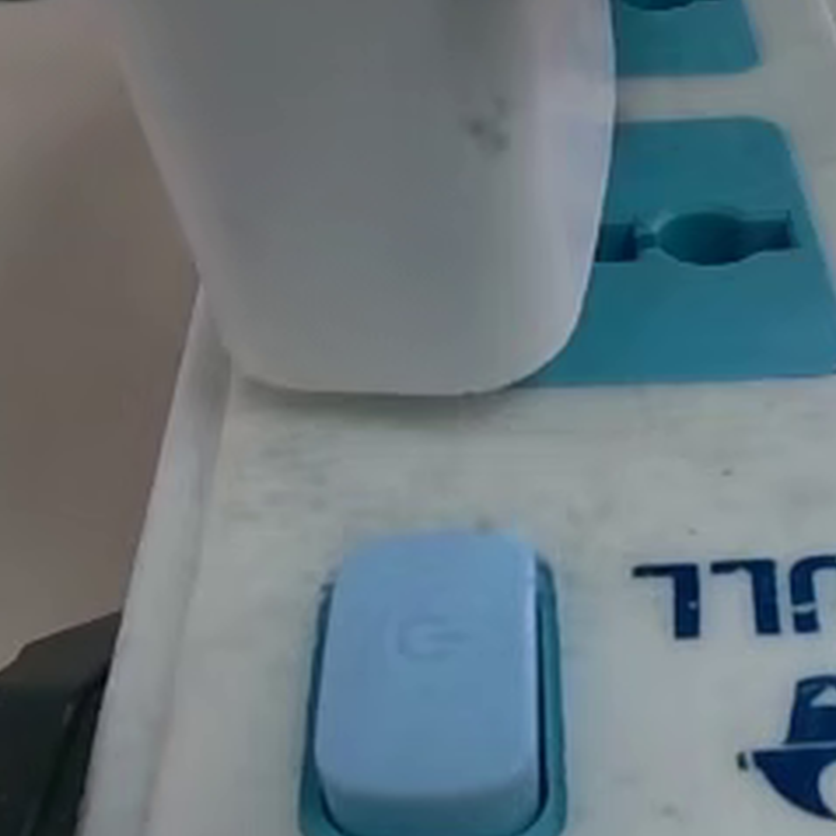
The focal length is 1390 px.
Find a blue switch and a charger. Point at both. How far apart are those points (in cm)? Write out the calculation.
Blue switch: at (431, 697), depth: about 6.9 cm
Charger: at (348, 57), depth: about 6.7 cm
Gap in the image plane: about 3.2 cm
Depth gap = 6.9 - 6.7 = 0.2 cm
Distance = sqrt(gap in the image plane^2 + depth gap^2) = sqrt(3.2^2 + 0.2^2) = 3.2 cm
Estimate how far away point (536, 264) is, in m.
0.082
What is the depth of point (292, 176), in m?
0.073
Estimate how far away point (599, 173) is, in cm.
9.8
